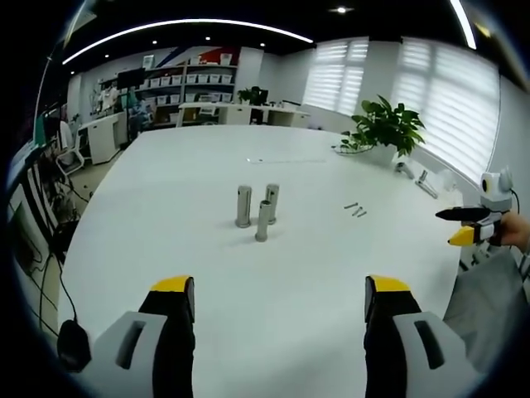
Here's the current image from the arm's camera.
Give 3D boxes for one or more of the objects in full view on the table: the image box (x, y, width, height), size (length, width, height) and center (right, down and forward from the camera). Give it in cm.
- metal cylinder: [255, 200, 16, 42]; [1.6, 1.4, 6.0]; [-0.3, 3.4, 24.1] cm

